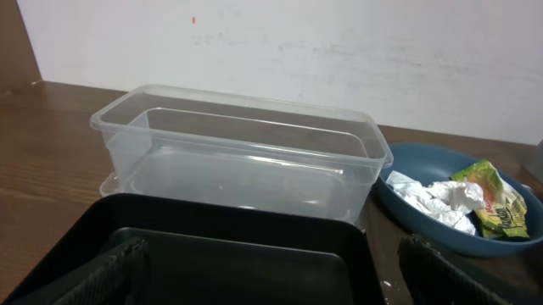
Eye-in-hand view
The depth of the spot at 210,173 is 304 millimeters.
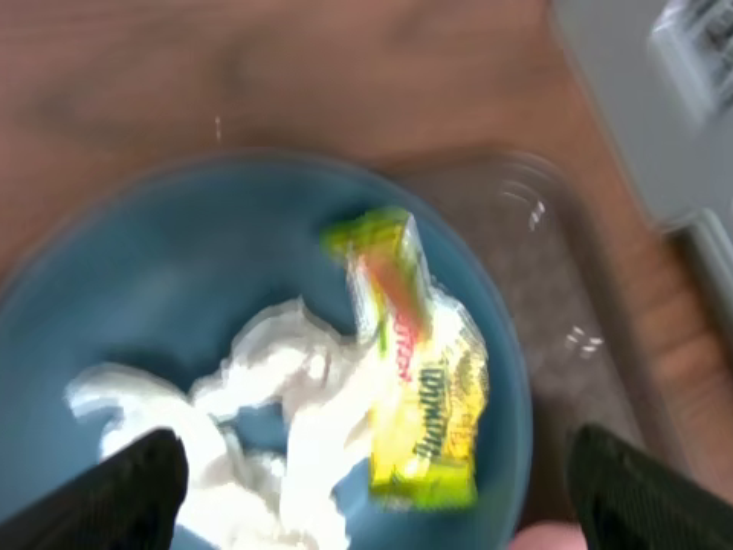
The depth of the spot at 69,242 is 182 millimeters.
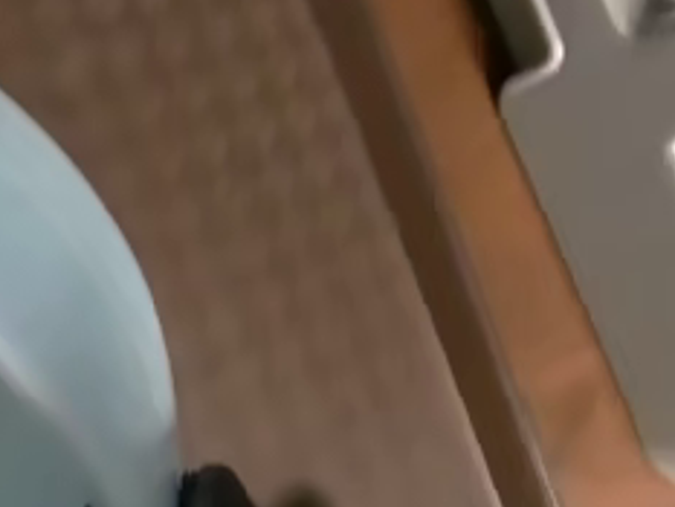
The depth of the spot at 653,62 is 317 millimeters.
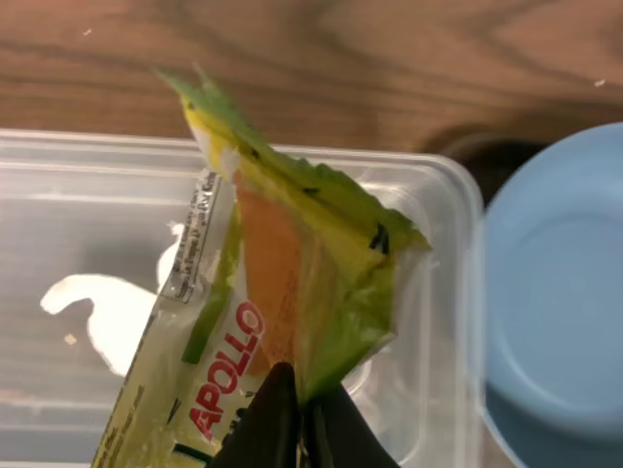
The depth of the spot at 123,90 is 253 millimeters.
